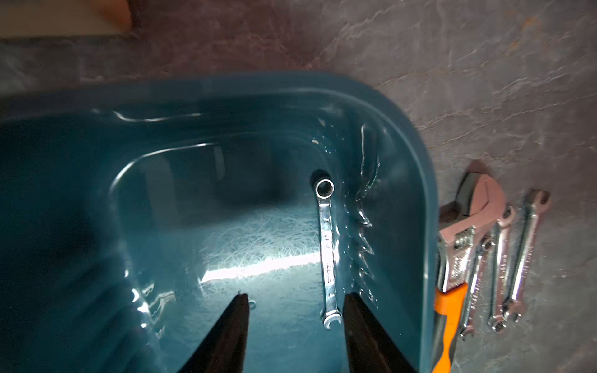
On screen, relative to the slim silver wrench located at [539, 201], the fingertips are lower.
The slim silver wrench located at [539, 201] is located 22.3 centimeters from the end effector's fingertips.
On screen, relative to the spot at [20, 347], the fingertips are higher.
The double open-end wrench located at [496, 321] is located 23.2 centimeters from the end effector's fingertips.
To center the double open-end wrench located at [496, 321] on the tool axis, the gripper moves 19.3 centimeters right and 11.3 centimeters down.
